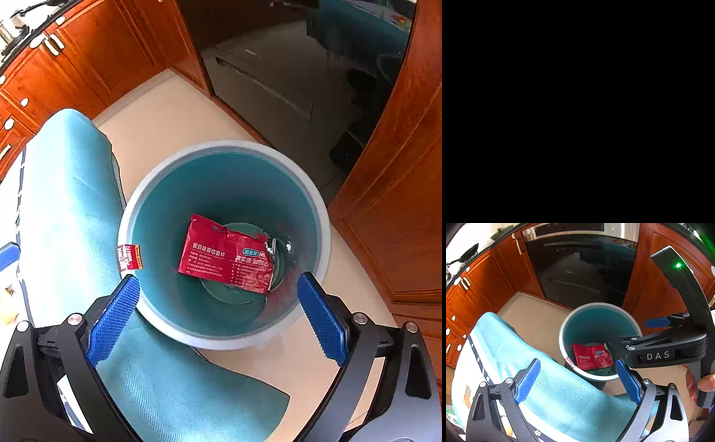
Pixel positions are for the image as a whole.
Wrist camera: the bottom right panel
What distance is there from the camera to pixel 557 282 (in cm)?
58.6

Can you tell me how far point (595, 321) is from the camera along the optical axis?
0.375 metres

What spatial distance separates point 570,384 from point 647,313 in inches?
17.79

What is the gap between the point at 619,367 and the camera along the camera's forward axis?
99 mm

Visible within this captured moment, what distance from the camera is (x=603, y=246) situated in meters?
0.266

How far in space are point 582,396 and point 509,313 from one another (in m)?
1.123

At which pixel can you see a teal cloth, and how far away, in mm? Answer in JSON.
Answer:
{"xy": [553, 391], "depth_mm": 159}

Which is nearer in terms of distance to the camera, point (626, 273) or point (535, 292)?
point (626, 273)

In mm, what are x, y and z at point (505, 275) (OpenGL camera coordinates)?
(-728, 580, -745)

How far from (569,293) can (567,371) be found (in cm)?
54.3

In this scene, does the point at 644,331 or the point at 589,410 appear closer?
the point at 589,410

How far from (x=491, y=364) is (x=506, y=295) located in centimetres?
103.2

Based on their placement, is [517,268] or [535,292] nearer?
[517,268]

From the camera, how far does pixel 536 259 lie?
0.477m

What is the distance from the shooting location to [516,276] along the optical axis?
0.740m

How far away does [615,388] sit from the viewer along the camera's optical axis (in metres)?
0.538

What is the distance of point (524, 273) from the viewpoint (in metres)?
0.647

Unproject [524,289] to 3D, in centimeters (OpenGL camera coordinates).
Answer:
(-53.8, 43.0, -89.2)
